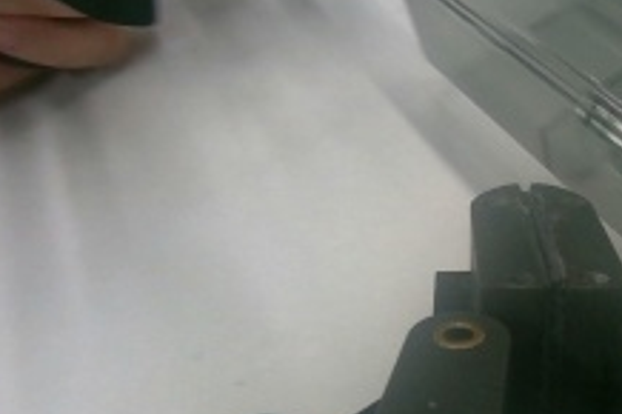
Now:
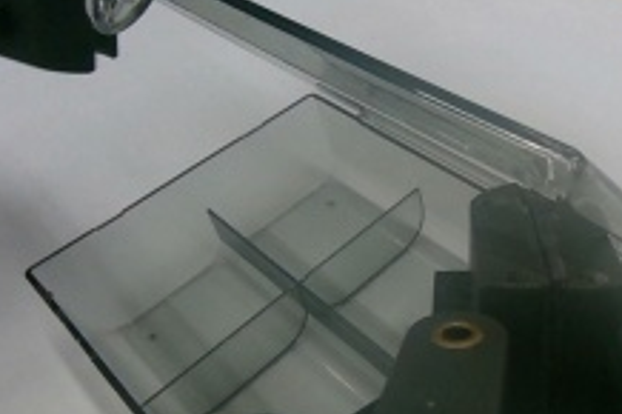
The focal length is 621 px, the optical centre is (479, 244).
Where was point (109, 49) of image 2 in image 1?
moved
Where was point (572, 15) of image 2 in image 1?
out of view
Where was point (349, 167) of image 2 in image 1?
out of view
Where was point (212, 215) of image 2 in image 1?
out of view
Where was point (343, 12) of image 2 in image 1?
out of view
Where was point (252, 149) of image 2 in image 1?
out of view
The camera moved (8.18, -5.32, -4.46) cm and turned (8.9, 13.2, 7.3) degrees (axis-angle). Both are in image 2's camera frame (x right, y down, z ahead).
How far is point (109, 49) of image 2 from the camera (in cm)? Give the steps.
Same point in image 1: it moved, so can't triangulate
Estimated depth ≈ 17.7 cm
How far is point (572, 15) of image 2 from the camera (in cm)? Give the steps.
Same point in image 1: out of view, so can't triangulate
Estimated depth ≈ 36.9 cm
